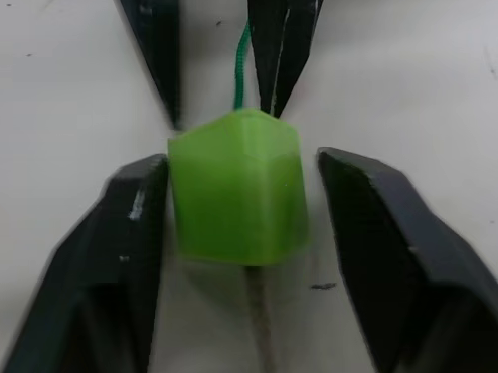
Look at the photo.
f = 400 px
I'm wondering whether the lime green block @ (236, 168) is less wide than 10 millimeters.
No.
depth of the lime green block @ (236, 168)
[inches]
3.1
